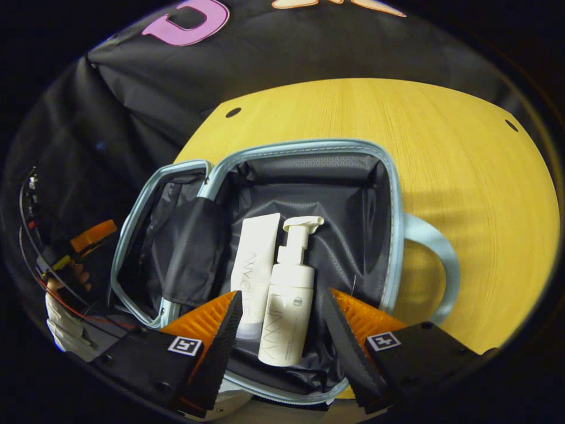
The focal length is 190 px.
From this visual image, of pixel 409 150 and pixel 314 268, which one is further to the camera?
pixel 409 150

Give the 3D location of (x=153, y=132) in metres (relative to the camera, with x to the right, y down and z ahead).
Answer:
(-0.649, -0.468, 0.719)

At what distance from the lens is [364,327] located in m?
0.081

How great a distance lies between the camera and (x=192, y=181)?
0.326 metres

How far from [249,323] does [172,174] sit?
13.50 inches

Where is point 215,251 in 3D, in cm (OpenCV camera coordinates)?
(-8.8, 5.9, 23.3)

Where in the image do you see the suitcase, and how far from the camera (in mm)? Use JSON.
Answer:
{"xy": [309, 151], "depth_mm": 220}

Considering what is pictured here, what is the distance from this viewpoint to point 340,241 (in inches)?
8.17

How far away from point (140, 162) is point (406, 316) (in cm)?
111.1

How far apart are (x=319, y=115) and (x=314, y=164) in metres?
0.213

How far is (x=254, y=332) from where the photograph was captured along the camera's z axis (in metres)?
0.172

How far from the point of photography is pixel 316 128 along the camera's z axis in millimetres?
340

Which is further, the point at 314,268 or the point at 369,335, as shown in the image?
the point at 314,268

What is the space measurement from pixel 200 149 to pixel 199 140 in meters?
0.062

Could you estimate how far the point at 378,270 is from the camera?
13.9 centimetres

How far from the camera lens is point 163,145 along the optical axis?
0.792 metres

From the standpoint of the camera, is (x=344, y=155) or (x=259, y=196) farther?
(x=259, y=196)

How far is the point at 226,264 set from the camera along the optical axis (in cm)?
24.3
